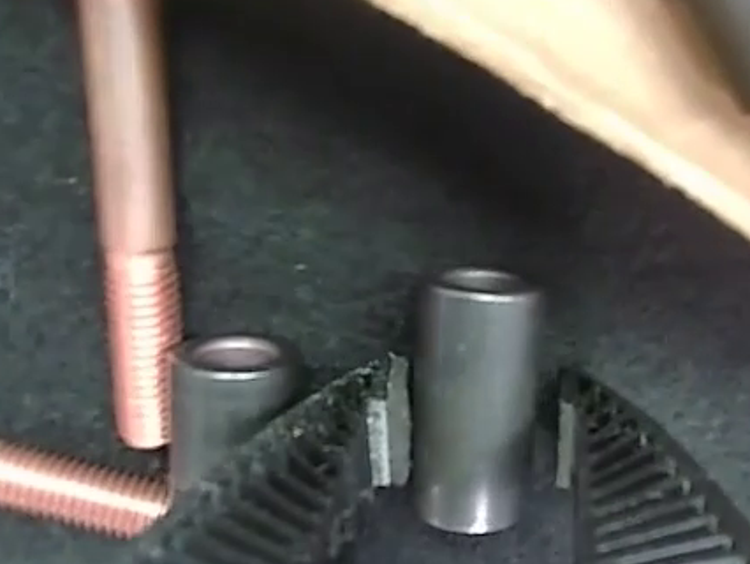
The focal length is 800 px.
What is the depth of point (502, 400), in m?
0.115
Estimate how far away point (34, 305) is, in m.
0.122
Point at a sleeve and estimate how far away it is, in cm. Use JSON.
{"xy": [476, 400], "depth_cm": 11.4}
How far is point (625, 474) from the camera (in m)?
0.100
